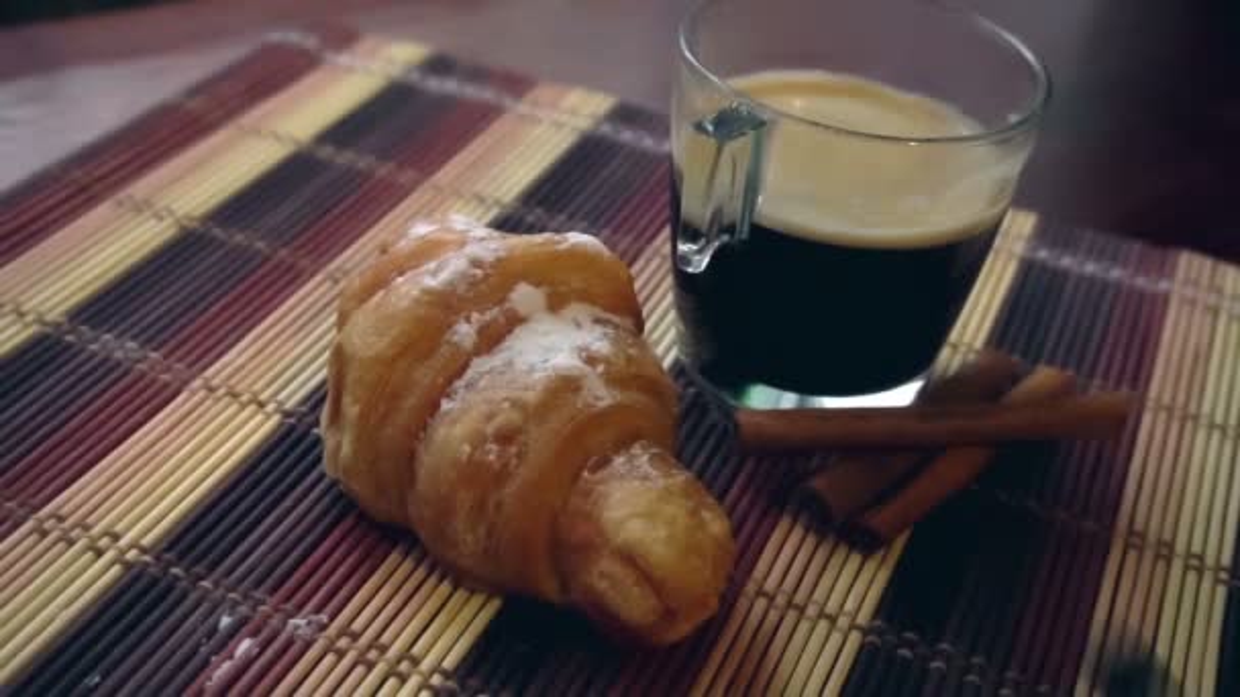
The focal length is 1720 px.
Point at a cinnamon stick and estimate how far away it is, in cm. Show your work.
Pixel: (933, 424)
Edges: (741, 433), (1124, 416)
Size in the image = sqrt((1124 - 741)^2 + (433 - 416)^2) = 383 px
True size ≈ 7.9 cm
Distance from the camera = focal length * true size / size in the image = 1720 * 7.9 / 383 = 35.5 cm
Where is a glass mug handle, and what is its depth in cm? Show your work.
Pixel: (720, 184)
Edges: (694, 272), (747, 104)
Size in the image = sqrt((747 - 694)^2 + (272 - 104)^2) = 176 px
True size ≈ 3.4 cm
Distance from the camera = focal length * true size / size in the image = 1720 * 3.4 / 176 = 33.2 cm
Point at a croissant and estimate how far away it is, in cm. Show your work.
Pixel: (523, 426)
Edges: (376, 259), (698, 622)
Size in the image = sqrt((698 - 376)^2 + (622 - 259)^2) = 485 px
True size ≈ 8.8 cm
Distance from the camera = focal length * true size / size in the image = 1720 * 8.8 / 485 = 31.2 cm
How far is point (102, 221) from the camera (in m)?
0.41
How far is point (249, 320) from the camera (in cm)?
38.5
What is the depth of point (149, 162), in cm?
43.3
